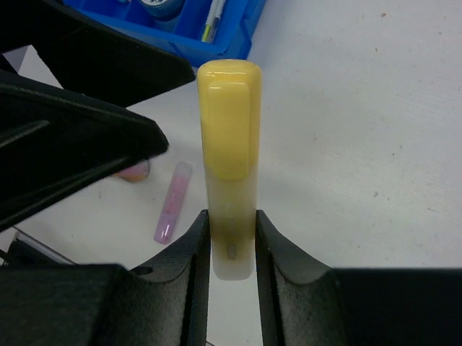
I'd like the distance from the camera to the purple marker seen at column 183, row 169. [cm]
41.1 centimetres

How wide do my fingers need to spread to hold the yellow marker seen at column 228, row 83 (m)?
0.022 metres

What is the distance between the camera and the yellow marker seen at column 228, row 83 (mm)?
97 millimetres

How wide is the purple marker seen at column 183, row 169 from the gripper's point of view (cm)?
2.5 centimetres

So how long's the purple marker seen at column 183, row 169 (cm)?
11.9 centimetres

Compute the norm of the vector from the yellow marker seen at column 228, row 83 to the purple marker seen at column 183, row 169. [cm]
32.3 centimetres

